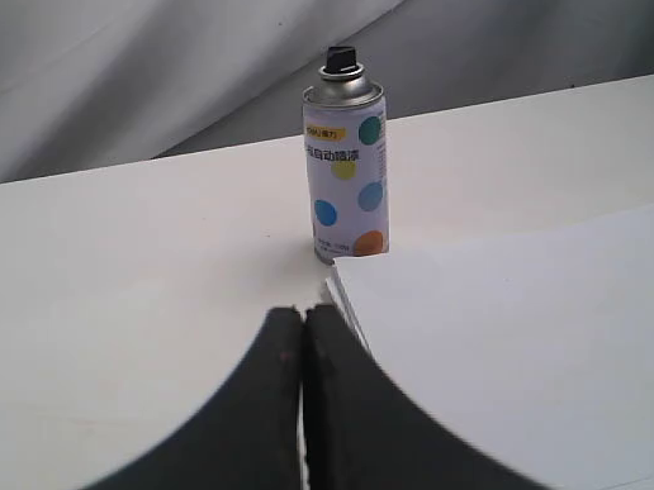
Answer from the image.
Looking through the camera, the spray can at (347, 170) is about 43.4 centimetres away.
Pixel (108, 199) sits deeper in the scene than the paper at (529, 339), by 22.1 centimetres.
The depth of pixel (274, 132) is 100.9 centimetres.
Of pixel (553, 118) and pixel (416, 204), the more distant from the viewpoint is pixel (553, 118).
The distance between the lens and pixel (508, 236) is 49.6 centimetres.
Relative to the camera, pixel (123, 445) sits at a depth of 35.2 centimetres.
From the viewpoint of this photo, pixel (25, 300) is 47.8 centimetres away.
